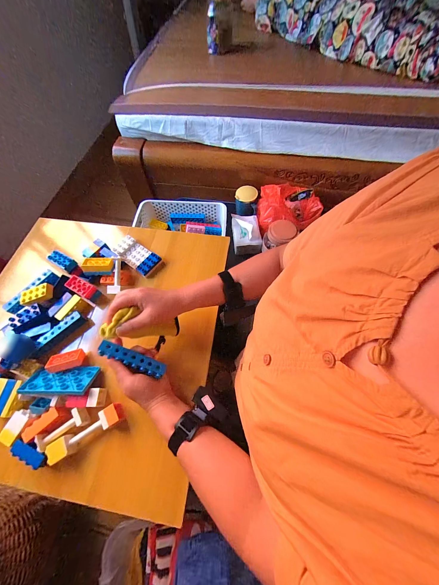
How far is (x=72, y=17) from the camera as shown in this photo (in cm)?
73.1

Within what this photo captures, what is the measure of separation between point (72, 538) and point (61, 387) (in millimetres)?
464

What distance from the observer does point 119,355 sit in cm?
40.2

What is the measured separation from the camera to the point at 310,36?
964 mm

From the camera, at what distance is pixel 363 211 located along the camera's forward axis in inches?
9.05

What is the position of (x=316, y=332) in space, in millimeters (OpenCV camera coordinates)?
(91, 37, 208)

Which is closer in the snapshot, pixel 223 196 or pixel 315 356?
pixel 315 356

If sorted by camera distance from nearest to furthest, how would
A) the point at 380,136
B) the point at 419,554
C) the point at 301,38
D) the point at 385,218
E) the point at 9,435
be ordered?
the point at 419,554
the point at 385,218
the point at 9,435
the point at 380,136
the point at 301,38

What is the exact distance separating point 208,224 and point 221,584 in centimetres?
89.3

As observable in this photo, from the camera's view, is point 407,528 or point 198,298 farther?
point 198,298

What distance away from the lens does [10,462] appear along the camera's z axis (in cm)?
40.6

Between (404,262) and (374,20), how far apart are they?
1.230 m

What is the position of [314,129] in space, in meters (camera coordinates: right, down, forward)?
(0.316, -0.545, 0.722)

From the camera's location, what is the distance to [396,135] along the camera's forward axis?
711 millimetres

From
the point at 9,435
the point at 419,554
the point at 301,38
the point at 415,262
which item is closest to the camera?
the point at 419,554

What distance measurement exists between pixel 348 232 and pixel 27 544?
92.0cm

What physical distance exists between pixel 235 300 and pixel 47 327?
41.7 centimetres

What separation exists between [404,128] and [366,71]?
38.9cm

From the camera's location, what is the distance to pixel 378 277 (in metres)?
0.186

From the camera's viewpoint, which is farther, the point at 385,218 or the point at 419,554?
the point at 385,218

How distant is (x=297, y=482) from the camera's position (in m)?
0.189

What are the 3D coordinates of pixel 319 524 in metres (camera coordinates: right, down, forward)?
(0.073, 0.170, 0.167)

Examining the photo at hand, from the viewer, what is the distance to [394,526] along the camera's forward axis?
13.2 centimetres
